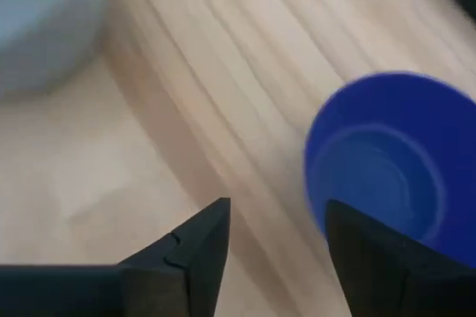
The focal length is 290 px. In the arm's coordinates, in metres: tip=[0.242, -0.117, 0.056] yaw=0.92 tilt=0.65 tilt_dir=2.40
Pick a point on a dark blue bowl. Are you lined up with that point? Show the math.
Dark blue bowl: pixel (412, 158)
Spot straight below the gripper: (264, 222)
Error right in the picture ≈ 0.100 m
Error up in the picture ≈ 0.042 m
Picture right, in the arm's axes = (cos(yaw), sin(yaw)) = (cos(0.92), sin(0.92)) = (0.606, 0.796)
Picture up, in the arm's axes = (-sin(yaw), cos(yaw)) = (-0.796, 0.606)
Move = error right * picture right + error up * picture up = 0.100 * (0.606, 0.796) + 0.042 * (-0.796, 0.606) = (0.027, 0.105) m
Target = tip + move = (0.242, -0.117) + (0.027, 0.105) = (0.269, -0.012) m
Length of the move = sqrt(0.027^2 + 0.105^2) = 0.108 m
Lined up (within 0.02 m)? 0.108 >= 0.02, so no
